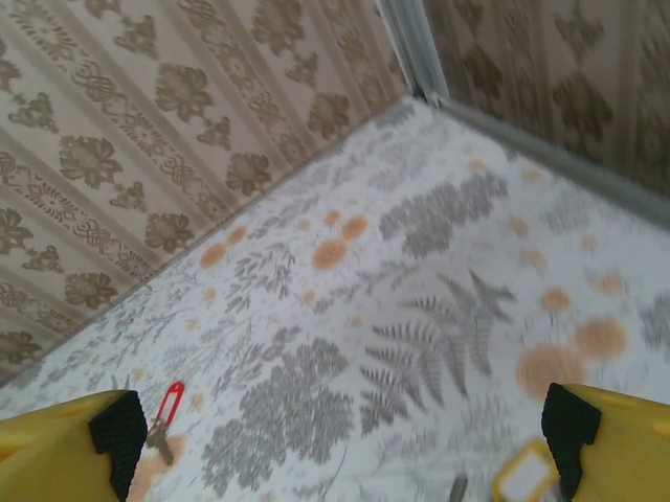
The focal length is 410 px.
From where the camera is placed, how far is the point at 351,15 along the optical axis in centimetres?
51.8

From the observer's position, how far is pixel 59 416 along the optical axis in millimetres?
78

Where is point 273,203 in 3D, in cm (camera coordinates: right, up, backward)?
(-8.6, 6.3, -54.7)

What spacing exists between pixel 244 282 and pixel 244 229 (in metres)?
0.095

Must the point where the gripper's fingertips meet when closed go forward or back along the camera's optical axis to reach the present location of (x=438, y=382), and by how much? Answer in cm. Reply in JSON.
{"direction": "forward", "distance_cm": 20.9}

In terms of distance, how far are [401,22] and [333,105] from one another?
0.447 feet

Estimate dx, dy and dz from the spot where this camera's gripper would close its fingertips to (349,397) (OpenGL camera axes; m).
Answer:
(0.008, -0.082, -0.234)

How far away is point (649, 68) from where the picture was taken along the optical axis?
29.2cm

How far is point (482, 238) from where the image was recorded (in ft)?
1.192

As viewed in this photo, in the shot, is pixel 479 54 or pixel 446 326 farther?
pixel 479 54

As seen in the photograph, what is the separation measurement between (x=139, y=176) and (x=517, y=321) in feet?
1.550

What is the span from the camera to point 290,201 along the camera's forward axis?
0.533 m

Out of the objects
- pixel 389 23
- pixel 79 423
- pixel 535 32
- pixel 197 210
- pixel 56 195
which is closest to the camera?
pixel 79 423

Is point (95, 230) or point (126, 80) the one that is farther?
point (95, 230)

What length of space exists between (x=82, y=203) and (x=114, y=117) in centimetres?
12.1

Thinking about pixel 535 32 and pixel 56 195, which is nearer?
pixel 535 32

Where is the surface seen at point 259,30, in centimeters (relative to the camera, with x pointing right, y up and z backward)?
(-9.5, 26.4, -48.7)

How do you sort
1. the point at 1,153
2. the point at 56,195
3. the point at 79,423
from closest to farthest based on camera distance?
the point at 79,423, the point at 1,153, the point at 56,195

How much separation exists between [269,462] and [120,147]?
0.403m

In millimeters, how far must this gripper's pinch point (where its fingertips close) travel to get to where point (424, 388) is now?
231

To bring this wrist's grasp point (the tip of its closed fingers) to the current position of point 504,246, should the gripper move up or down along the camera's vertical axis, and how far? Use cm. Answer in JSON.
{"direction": "up", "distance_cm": 3.9}

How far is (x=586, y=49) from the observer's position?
0.330 metres

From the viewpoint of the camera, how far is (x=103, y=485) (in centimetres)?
8.0

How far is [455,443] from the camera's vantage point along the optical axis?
0.892ft

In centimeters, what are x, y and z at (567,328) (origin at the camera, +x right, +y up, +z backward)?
(16.1, -5.5, -28.5)

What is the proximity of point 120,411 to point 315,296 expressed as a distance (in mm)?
325

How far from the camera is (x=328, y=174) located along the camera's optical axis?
53.3 centimetres
